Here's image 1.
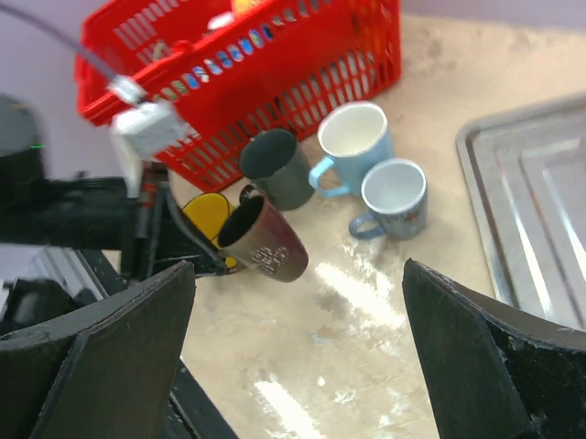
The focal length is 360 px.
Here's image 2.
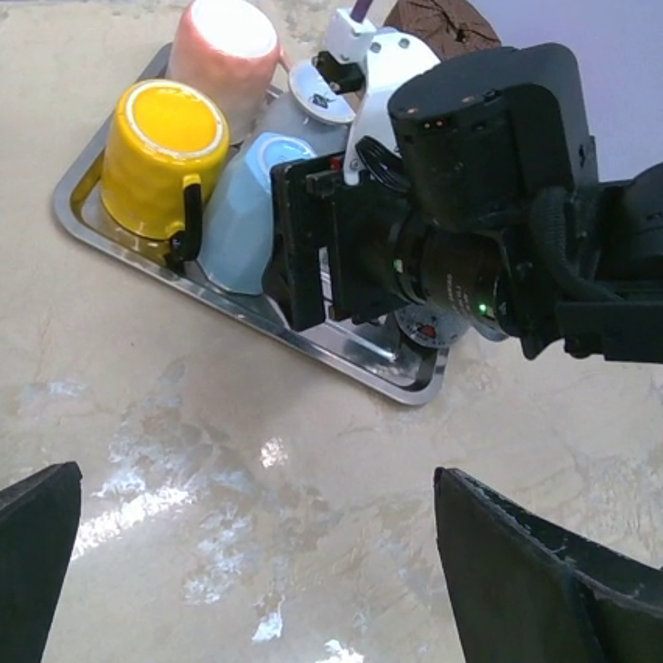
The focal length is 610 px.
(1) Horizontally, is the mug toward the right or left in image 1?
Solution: Right
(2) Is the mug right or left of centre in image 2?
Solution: Left
